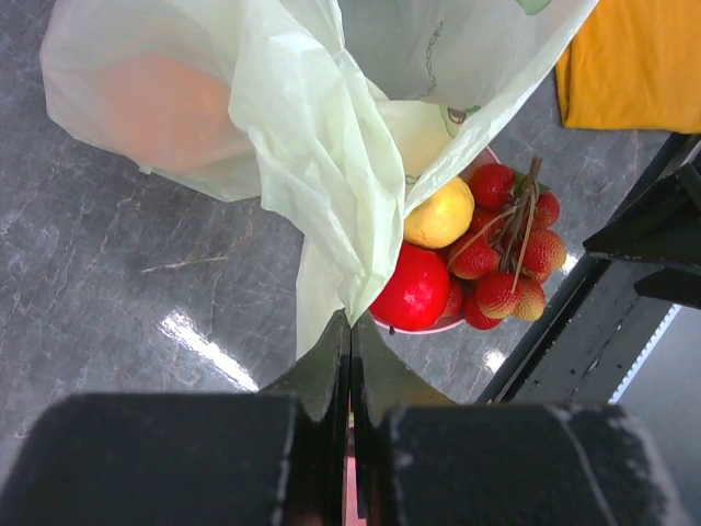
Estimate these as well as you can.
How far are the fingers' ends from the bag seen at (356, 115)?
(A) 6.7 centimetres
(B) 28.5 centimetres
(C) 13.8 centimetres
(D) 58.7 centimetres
(A) 6.7 centimetres
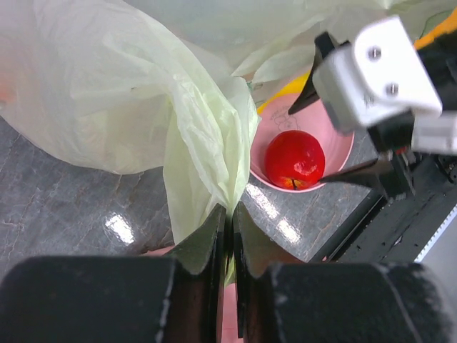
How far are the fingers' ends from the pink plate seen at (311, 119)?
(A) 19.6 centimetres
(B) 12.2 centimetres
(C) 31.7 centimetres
(C) 31.7 centimetres
